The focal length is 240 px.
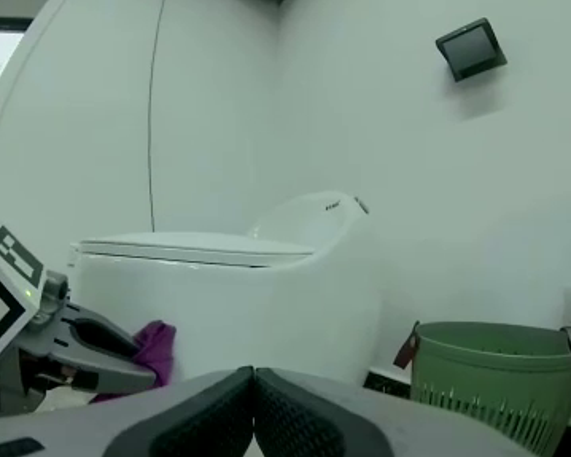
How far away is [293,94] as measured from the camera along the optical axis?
1.391 meters

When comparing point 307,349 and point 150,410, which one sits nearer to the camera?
point 150,410

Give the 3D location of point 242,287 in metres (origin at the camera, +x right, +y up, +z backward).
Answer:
(-0.057, -0.079, -0.310)

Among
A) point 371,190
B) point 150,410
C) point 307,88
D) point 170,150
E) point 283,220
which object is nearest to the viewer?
point 150,410

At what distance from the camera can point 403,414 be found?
0.202ft

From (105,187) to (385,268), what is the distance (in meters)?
1.185

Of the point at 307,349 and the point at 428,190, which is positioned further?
the point at 428,190

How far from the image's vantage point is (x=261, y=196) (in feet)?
4.491

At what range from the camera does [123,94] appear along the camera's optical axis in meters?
0.970

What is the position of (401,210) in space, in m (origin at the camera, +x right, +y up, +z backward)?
(0.386, 0.061, -0.774)

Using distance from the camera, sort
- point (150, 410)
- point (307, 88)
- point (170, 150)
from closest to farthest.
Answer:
point (150, 410)
point (170, 150)
point (307, 88)

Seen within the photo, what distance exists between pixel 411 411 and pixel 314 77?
4.925 ft

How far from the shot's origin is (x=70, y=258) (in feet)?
2.497

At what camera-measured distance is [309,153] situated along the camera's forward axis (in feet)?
3.929

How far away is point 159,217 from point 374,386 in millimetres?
1111

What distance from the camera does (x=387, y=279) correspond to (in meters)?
0.778

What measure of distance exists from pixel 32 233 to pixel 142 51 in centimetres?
111.6

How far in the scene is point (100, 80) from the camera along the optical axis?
0.905 metres

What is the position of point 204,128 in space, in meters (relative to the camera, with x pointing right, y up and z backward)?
(-0.428, 0.553, -1.211)

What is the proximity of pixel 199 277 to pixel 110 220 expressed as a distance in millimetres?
897

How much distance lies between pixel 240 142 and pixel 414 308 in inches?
46.47

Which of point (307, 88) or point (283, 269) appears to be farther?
point (307, 88)

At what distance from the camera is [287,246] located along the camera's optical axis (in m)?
0.405
